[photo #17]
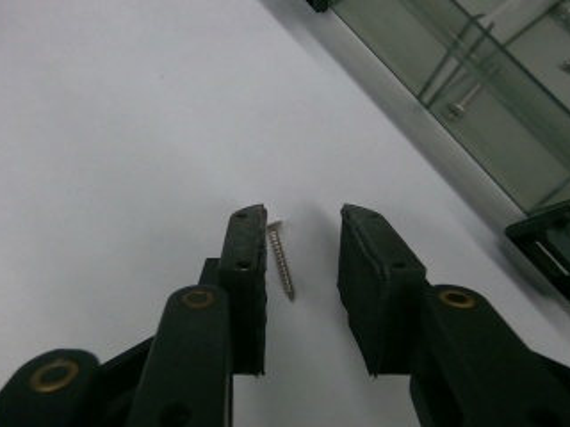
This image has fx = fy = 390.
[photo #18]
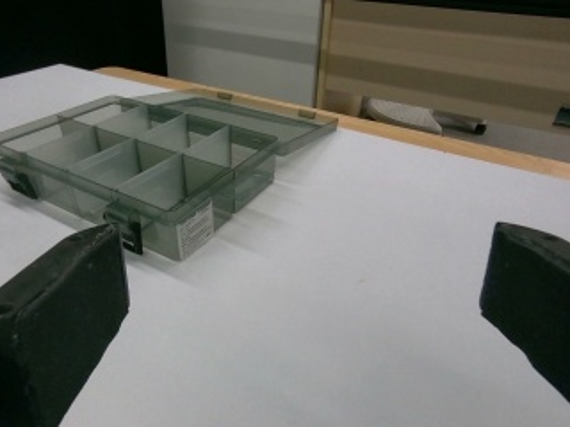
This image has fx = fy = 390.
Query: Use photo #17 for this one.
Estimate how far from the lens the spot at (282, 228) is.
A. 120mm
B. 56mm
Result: A
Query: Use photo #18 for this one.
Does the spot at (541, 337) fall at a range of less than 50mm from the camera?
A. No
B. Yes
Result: A
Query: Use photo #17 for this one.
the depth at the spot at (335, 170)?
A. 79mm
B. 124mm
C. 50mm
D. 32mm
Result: B
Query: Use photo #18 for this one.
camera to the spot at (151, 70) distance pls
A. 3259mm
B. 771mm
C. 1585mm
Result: C
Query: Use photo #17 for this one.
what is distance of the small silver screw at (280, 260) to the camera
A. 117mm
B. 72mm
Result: A
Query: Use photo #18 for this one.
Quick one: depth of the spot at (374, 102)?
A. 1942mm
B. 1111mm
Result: A
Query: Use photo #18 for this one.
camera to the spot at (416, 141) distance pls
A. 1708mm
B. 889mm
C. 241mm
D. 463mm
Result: D
